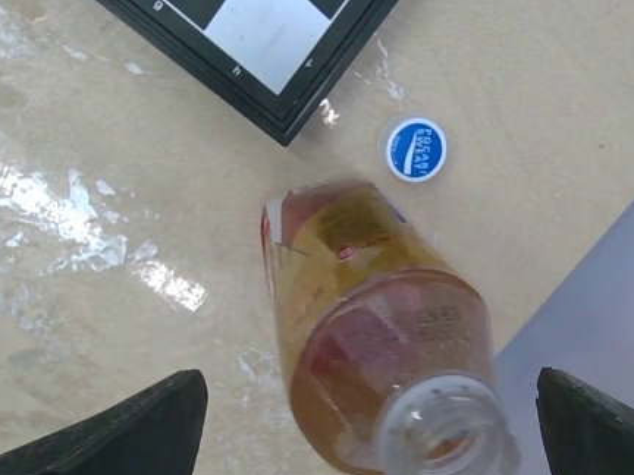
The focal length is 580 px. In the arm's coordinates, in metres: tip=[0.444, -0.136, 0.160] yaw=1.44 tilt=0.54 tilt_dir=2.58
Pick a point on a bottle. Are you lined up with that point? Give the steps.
Bottle: pixel (385, 334)
Spot straight below the gripper: (370, 383)
Gap right in the picture ~ 0.004 m
Gap up in the picture ~ 0.013 m
Picture right, in the arm's axes = (cos(yaw), sin(yaw)) = (cos(1.44), sin(1.44)) = (0.130, 0.991)
Picture up, in the arm's axes = (-sin(yaw), cos(yaw)) = (-0.991, 0.130)
Move = gap right * picture right + gap up * picture up = 0.004 * (0.130, 0.991) + 0.013 * (-0.991, 0.130) = (-0.012, 0.006) m
Goal = tip + move = (0.444, -0.136) + (-0.012, 0.006) = (0.432, -0.130) m
Distance to move = sqrt((-0.012)**2 + 0.006**2) = 0.013 m
Lined up (within 0.02 m)? 0.013 < 0.02, so yes
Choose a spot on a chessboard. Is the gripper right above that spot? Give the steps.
Chessboard: pixel (267, 27)
Spot straight below the gripper: (370, 383)
Gap right in the picture ~ -0.011 m
Gap up in the picture ~ 0.092 m
Picture right, in the arm's axes = (cos(yaw), sin(yaw)) = (cos(1.44), sin(1.44)) = (0.130, 0.991)
Picture up, in the arm's axes = (-sin(yaw), cos(yaw)) = (-0.991, 0.130)
Move = gap right * picture right + gap up * picture up = -0.011 * (0.130, 0.991) + 0.092 * (-0.991, 0.130) = (-0.093, 0.001) m
Goal = tip + move = (0.444, -0.136) + (-0.093, 0.001) = (0.351, -0.135) m
Distance to move = sqrt((-0.093)**2 + 0.001**2) = 0.093 m
Lined up (within 0.02 m)? 0.093 >= 0.02, so no
